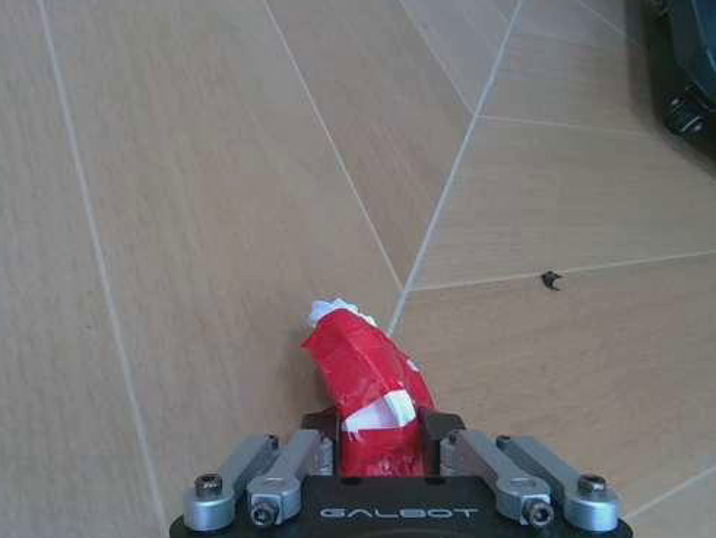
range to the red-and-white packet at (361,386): 191 millimetres.
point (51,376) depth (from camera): 192 millimetres.
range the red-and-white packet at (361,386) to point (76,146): 167 millimetres.
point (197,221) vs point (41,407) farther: Point (197,221).
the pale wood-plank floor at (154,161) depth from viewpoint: 266 millimetres.
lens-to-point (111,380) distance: 200 millimetres.
